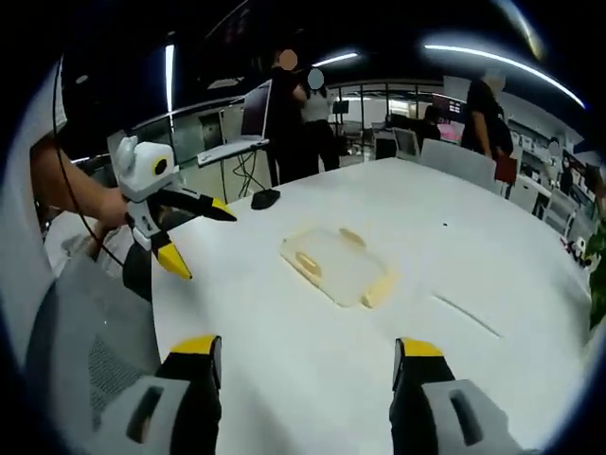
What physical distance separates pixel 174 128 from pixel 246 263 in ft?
16.979

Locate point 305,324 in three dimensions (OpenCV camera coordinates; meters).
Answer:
(0.001, 0.102, 0.231)

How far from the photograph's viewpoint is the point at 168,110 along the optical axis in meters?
3.148

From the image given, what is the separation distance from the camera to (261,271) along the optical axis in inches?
12.44

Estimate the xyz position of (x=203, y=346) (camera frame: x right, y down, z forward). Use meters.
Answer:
(-0.053, 0.055, 0.084)

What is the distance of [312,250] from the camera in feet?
1.140

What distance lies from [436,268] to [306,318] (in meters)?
0.229

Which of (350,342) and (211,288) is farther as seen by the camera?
(211,288)

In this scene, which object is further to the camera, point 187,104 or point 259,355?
point 187,104

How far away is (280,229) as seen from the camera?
41.7 cm

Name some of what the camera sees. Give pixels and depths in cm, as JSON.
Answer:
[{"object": "desk", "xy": [312, 379], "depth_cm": 17.2}]

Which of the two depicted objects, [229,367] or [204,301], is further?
[204,301]

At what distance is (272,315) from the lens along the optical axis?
9.65 inches

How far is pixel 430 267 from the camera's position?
283mm

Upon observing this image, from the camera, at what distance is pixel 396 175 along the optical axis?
0.682 meters

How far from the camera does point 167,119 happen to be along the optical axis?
3274 mm

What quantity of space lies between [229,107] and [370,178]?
493.6 centimetres

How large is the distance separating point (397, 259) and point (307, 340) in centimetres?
20.1
